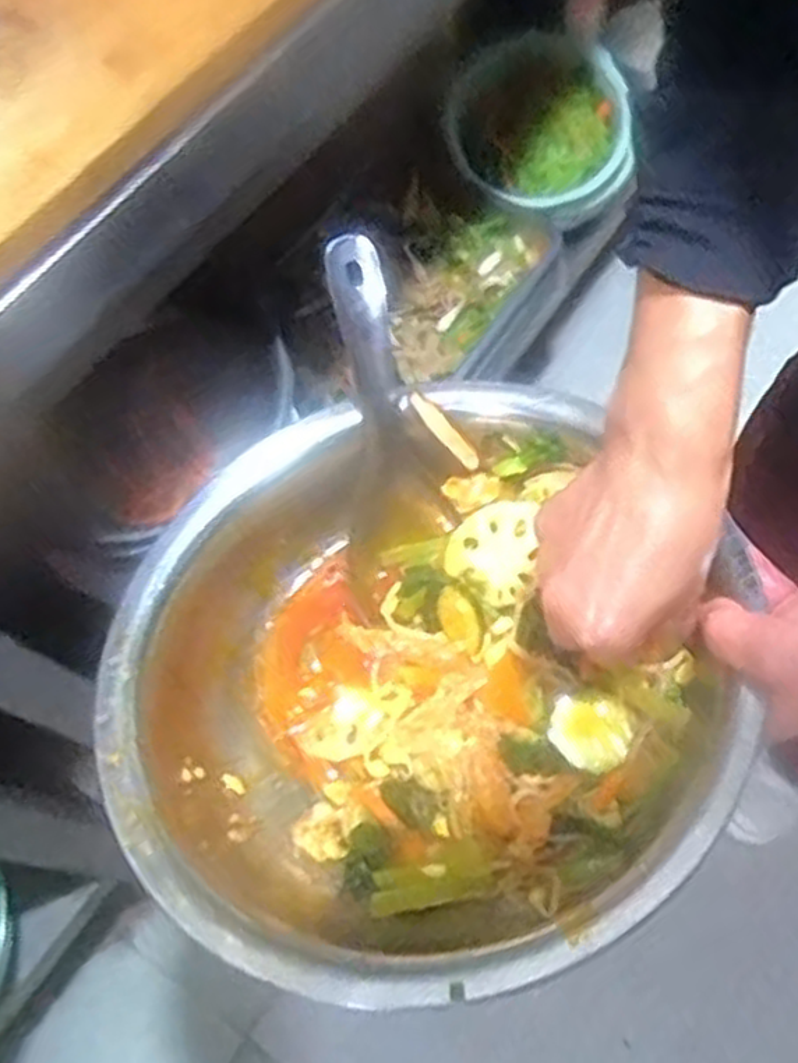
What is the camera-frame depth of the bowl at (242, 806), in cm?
45.8
